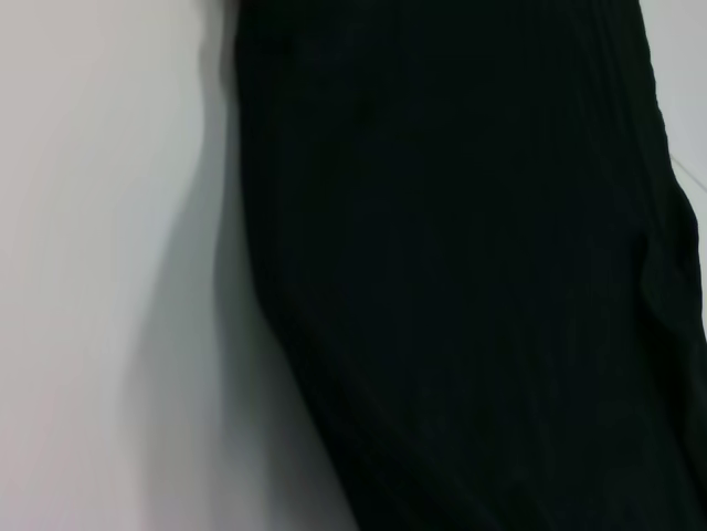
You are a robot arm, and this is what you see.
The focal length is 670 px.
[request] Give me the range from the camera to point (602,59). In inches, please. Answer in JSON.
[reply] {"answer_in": 21.9}
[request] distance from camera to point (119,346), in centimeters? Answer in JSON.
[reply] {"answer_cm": 18.7}
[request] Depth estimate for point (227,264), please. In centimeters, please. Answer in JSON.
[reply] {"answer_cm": 22.2}
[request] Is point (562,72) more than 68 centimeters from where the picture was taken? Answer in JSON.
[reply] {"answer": false}
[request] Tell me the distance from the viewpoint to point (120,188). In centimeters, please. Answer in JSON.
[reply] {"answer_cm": 20.0}
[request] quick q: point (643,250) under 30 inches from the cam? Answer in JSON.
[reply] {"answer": true}
